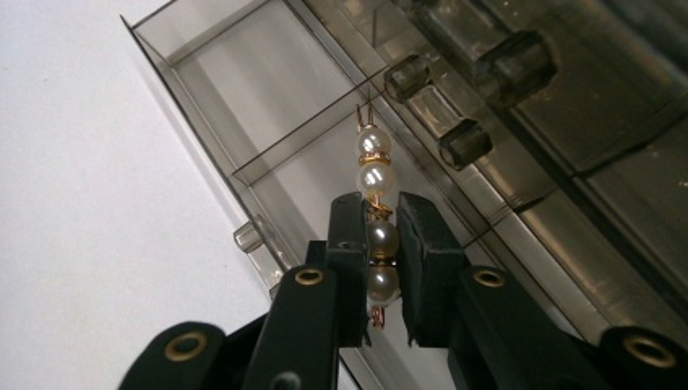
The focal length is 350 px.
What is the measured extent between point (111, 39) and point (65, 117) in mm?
45

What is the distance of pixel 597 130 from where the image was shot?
0.205 feet

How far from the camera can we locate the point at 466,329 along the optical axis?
6.8 cm

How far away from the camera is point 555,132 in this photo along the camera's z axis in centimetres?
7.1

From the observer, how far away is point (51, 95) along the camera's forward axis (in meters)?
0.169

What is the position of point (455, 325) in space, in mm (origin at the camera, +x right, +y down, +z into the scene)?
(23, 27, 72)

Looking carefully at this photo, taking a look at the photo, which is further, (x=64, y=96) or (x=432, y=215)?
(x=64, y=96)

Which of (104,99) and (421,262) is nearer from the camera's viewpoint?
(421,262)

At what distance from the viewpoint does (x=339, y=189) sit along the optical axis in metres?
0.148

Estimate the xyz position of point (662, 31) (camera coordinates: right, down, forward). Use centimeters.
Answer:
(4.3, -2.2, 4.7)

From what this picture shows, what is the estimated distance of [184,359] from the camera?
53mm

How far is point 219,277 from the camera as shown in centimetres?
14.3

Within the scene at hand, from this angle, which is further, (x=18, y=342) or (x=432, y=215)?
(x=18, y=342)

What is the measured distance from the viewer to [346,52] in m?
0.161

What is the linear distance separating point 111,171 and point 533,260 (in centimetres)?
17.9

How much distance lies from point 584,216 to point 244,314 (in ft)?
0.390

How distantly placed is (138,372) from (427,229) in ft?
0.194
